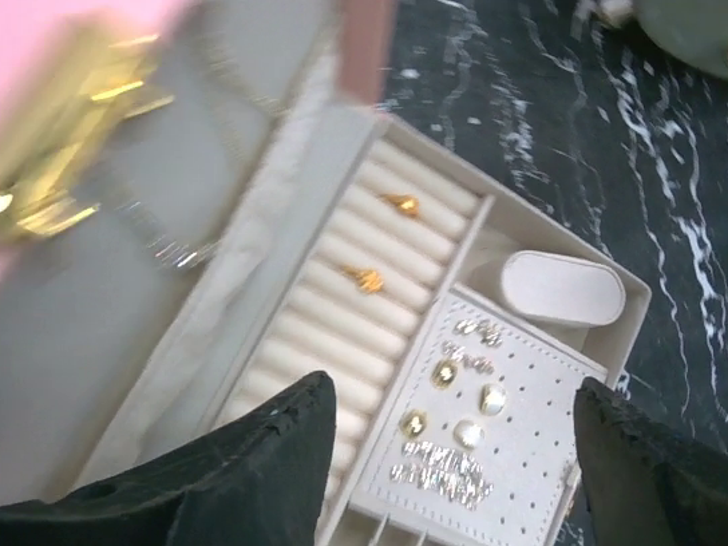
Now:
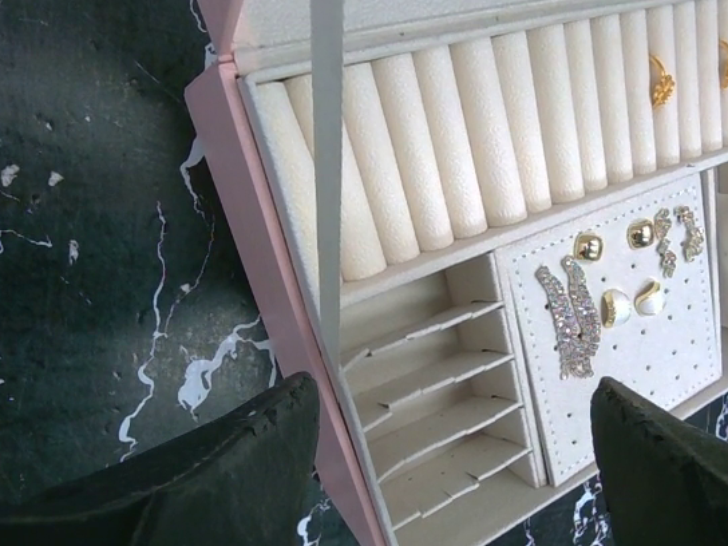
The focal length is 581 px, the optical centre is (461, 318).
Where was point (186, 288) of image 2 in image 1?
hidden
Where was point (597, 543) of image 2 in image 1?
out of view
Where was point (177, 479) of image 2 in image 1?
on the gripper
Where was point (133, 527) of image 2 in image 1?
on the gripper
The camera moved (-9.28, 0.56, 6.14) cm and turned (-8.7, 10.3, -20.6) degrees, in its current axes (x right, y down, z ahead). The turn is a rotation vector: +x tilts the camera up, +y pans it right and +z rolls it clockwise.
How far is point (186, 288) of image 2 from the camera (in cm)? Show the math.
Same point in image 1: hidden, so can't triangulate
Depth ≈ 21.4 cm
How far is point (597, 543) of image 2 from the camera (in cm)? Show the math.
Same point in image 1: out of view, so can't triangulate
Depth ≈ 38.0 cm
